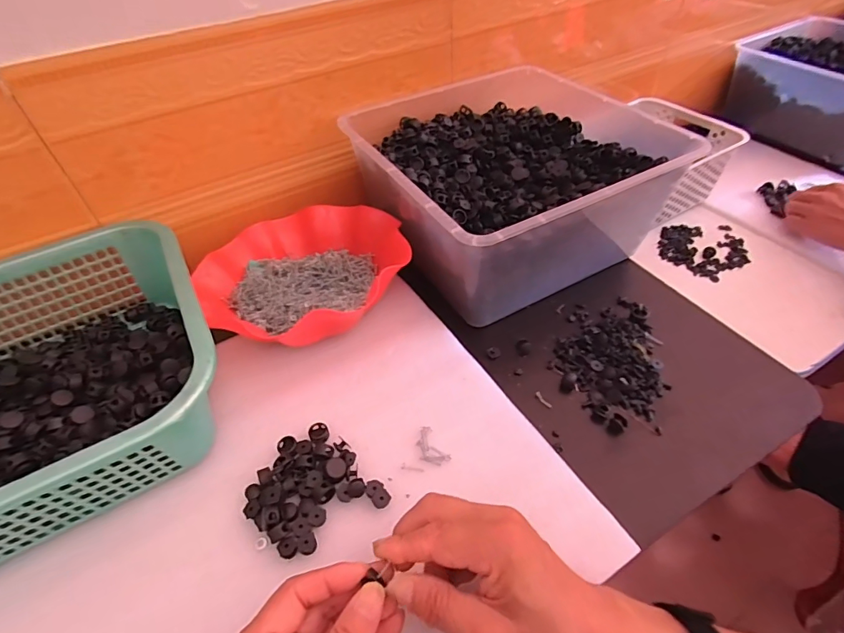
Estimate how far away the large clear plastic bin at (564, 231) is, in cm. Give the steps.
Opposite edges: (420, 270), (703, 137)
Actual size ≈ 37.8 cm
Apparent size = √((703 - 420)² + (270 - 137)²) = 313 px
Focal length ≈ 450 px
Distance from the camera = focal length × actual size / apparent size = 450 × 37.8 / 313 = 54.3 cm
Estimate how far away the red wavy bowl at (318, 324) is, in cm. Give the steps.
Opposite edges: (202, 314), (409, 244)
Actual size ≈ 23.8 cm
Apparent size = √((409 - 202)² + (314 - 244)²) = 219 px
Distance from the camera = focal length × actual size / apparent size = 450 × 23.8 / 219 = 48.9 cm
